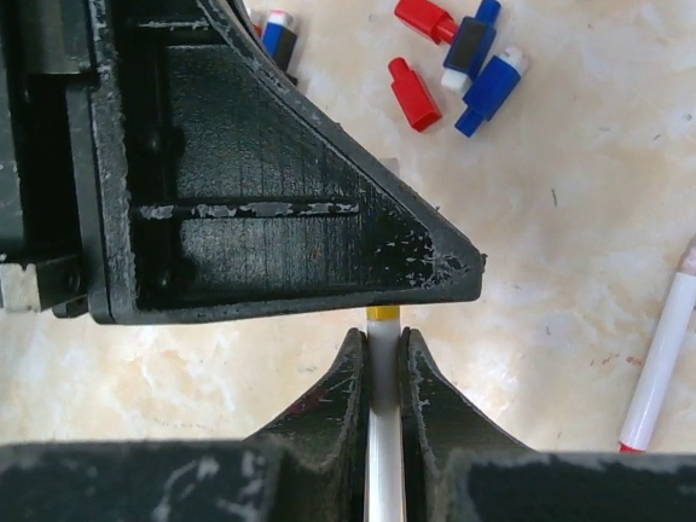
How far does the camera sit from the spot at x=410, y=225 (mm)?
123 millimetres
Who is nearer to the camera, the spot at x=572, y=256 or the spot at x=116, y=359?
the spot at x=572, y=256
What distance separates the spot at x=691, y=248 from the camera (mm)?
179 millimetres
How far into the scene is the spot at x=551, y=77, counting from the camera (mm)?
210 millimetres
